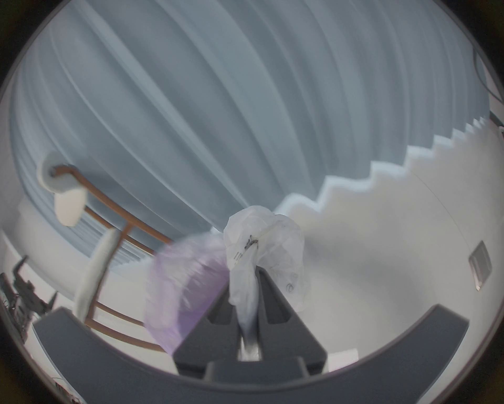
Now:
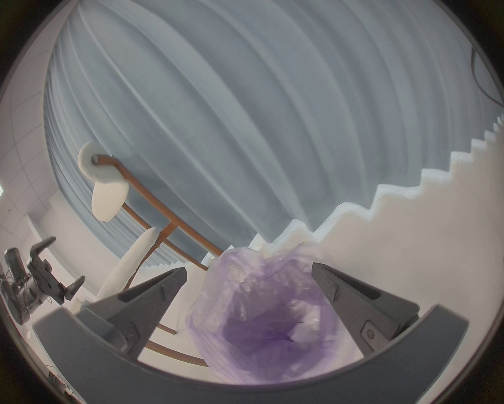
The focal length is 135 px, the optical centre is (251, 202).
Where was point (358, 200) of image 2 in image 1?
[305, 192]
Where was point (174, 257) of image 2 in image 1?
[141, 253]
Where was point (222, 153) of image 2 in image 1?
[168, 152]
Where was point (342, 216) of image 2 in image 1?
[291, 206]
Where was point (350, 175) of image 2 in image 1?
[293, 169]
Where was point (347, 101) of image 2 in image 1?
[283, 99]
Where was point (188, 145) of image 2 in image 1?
[135, 147]
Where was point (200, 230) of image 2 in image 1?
[160, 225]
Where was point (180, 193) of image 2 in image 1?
[134, 193]
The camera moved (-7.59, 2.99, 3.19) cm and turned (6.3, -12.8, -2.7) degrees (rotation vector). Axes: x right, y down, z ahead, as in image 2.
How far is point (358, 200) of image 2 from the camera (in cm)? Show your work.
Same point in image 1: (305, 192)
Lens distortion: too large to triangulate
Estimated depth ≈ 40.7 cm
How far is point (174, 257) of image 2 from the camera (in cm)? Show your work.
Same point in image 1: (141, 253)
Lens distortion: too large to triangulate
Estimated depth ≈ 94.7 cm
